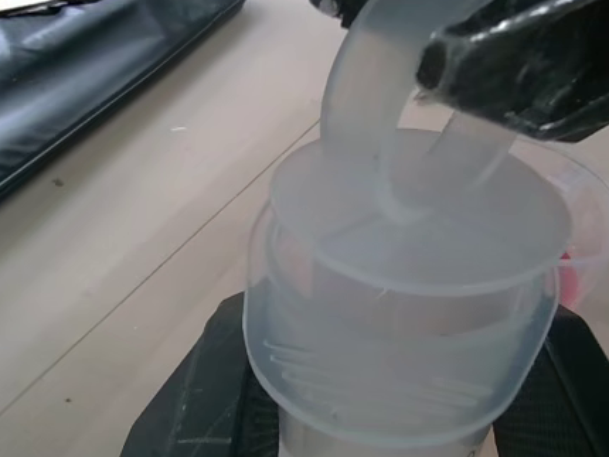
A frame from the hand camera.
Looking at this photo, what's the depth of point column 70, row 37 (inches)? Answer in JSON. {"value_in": 17.0}
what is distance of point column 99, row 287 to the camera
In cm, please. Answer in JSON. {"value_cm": 29.3}
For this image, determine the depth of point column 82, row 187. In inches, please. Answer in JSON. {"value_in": 13.8}
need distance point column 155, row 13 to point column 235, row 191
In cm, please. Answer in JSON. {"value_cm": 20.5}
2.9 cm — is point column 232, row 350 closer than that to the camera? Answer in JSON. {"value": false}
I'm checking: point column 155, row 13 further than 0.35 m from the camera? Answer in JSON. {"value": true}
